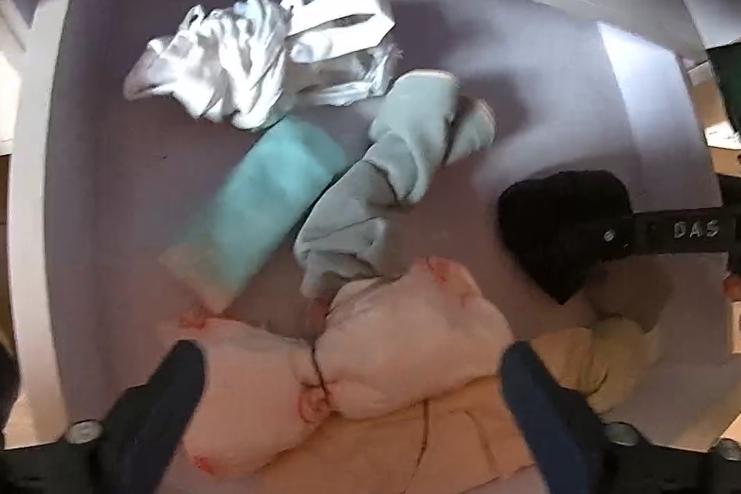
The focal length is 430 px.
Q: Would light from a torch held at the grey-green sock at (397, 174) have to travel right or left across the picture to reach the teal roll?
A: Left.
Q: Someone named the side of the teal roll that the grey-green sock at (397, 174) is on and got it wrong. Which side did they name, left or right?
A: Left.
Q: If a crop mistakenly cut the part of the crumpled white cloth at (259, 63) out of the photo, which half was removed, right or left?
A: Left.
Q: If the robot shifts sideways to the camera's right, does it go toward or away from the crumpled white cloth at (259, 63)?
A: Away from.
